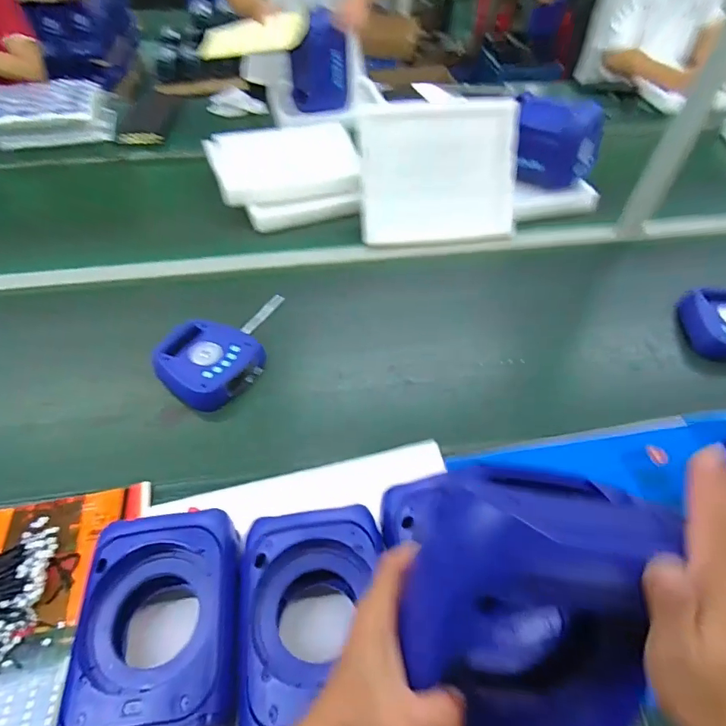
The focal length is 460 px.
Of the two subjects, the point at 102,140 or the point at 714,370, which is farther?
the point at 102,140

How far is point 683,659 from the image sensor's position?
0.234 m

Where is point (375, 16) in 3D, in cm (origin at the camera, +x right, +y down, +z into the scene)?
(6.1, -168.7, 224.0)

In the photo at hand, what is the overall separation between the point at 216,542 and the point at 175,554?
0.050 m

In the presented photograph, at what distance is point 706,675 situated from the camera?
231 millimetres

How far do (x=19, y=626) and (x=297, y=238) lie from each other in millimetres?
916

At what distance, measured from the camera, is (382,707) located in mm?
281

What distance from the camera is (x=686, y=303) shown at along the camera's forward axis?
36.00 inches

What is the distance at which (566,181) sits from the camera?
1.130 meters

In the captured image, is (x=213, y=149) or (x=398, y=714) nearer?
(x=398, y=714)

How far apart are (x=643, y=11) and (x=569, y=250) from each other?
105.4 cm

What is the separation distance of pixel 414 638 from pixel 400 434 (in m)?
0.511

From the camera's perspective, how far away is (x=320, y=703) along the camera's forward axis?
303 mm

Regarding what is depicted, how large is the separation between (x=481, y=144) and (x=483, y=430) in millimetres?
619

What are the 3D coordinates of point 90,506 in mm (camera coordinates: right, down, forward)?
(-390, 206, 660)

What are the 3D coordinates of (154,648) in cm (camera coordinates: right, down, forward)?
(-25.7, 35.1, 56.7)

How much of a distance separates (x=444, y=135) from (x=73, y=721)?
1.097m

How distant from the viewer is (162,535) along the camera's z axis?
0.550 meters

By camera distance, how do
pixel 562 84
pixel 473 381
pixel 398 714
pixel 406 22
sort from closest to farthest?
pixel 398 714 < pixel 473 381 < pixel 562 84 < pixel 406 22

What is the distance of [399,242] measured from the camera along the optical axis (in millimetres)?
1102

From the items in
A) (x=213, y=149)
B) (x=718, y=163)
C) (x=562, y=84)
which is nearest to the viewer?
(x=213, y=149)

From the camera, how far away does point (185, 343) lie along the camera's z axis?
821mm

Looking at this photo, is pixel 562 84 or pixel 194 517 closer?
pixel 194 517
